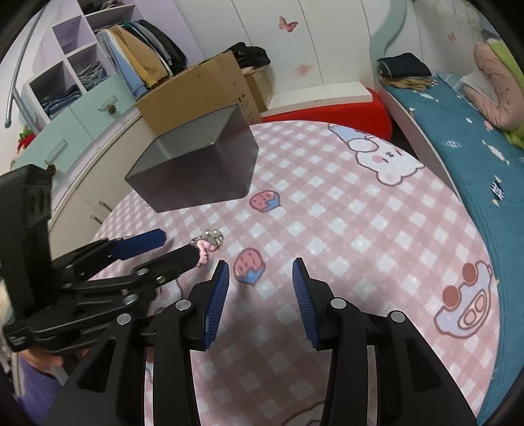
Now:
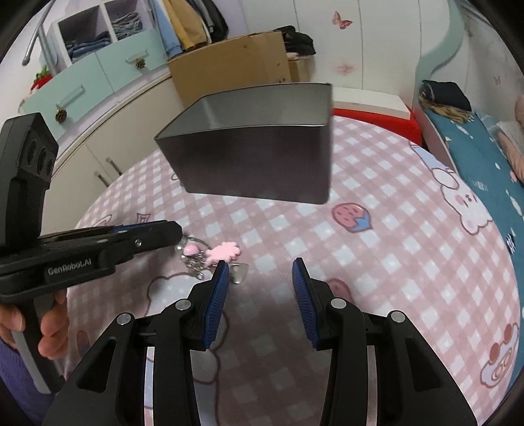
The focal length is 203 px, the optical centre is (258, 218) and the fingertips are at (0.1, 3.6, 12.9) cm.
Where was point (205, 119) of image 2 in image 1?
[161, 154]
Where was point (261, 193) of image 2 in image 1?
[204, 200]
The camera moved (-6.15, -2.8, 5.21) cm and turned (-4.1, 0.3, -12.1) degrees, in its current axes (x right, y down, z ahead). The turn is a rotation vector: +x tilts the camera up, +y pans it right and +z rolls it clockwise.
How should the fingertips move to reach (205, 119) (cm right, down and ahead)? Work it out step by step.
In image 1: (161, 154)
Lens distortion: too large to triangulate
Depth by eye: about 21.2 cm
Right of the camera: about -6.3 cm
Down from the camera: about -11.6 cm
Offset = (right, down, depth) - fingertips = (-6.3, -11.6, 21.2) - (0.1, 3.6, 12.9) = (-6.4, -15.2, 8.3) cm
If I closed now, would that point be between the fingertips? no
